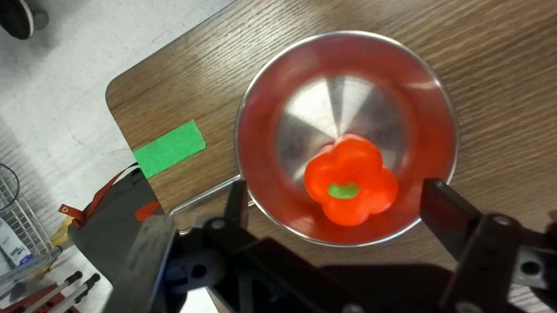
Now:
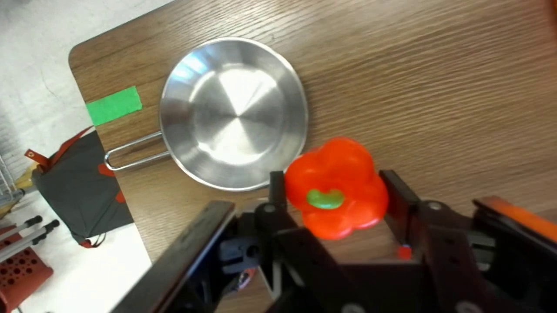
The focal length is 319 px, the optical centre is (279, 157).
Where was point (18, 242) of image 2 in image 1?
[62, 302]
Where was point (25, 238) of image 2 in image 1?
[68, 298]
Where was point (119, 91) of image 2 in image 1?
[174, 130]
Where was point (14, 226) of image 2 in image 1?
[55, 285]
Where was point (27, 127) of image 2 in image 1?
[57, 180]
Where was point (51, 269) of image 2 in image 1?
out of view
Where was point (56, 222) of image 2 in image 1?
[97, 276]
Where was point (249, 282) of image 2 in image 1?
out of view
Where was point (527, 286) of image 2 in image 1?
on the gripper
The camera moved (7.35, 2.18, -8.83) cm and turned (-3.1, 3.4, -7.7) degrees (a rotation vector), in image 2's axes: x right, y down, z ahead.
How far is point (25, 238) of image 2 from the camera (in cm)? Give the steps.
Match in image 1: (68, 298)
Lens distortion: small
With the camera's turn undone = (68, 298) rotated by (3.1, -3.4, 7.7) degrees = (28, 252)
Disparity in y = 252 - 238 = 14 px
Pixels from centre = 252 - 157 = 95 px
Depth = (focal length * move down - pixels from centre * move ahead) / disparity = (319 * 2.18 - 95 * (-8.83)) / 14 = (695.42 - (-838.85)) / 14 = 1534.27 / 14 = 109.6 cm
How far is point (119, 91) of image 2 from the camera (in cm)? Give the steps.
Match in image 1: (174, 130)
Lens distortion: small
With the camera's turn undone = (174, 130) rotated by (3.1, -3.4, 7.7) degrees = (158, 96)
Disparity in x = 158 - 119 = 39 px
Pixels from centre = 158 - 279 = -121 px
Depth = (focal length * move right - pixels from centre * move ahead) / disparity = (319 * 7.35 - (-121) * (-8.83)) / 39 = (2344.65 - 1068.43) / 39 = 1276.22 / 39 = 32.7 cm
